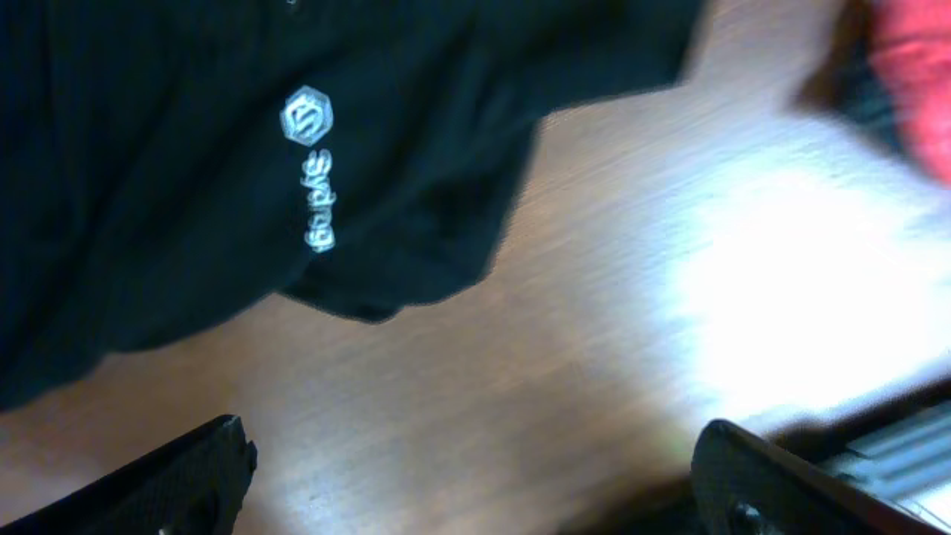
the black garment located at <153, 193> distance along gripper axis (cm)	18.0
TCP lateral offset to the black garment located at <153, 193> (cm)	left: 17.4
